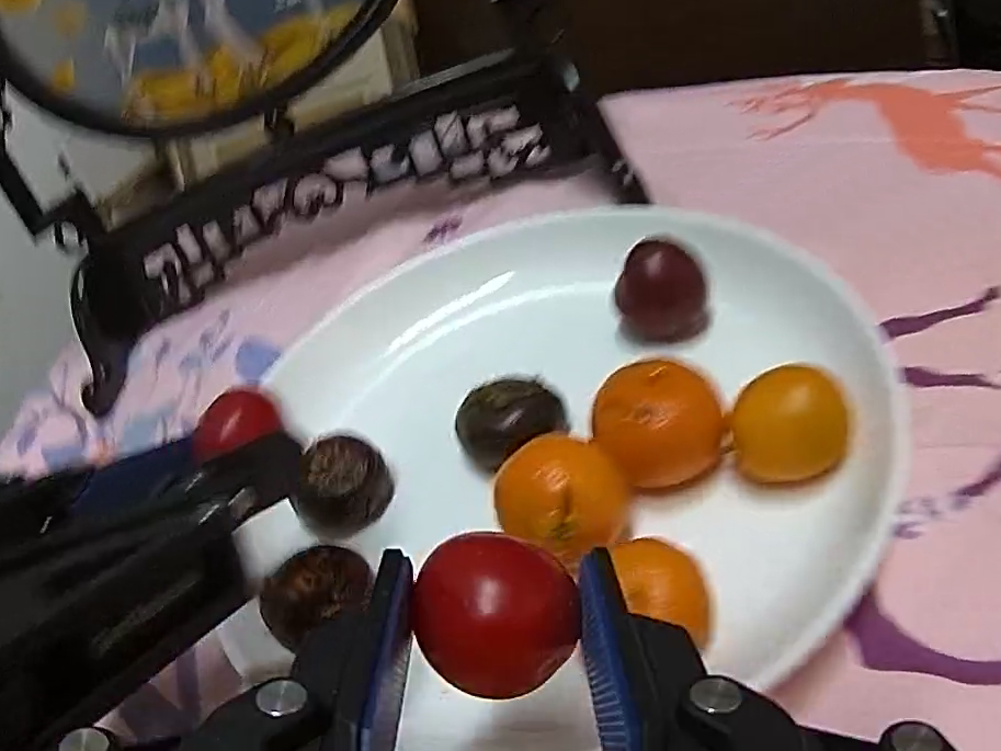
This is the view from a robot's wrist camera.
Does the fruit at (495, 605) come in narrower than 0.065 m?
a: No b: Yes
b
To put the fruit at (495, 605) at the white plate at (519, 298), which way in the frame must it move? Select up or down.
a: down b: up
b
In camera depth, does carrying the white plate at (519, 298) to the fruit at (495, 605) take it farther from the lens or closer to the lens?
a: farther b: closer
b
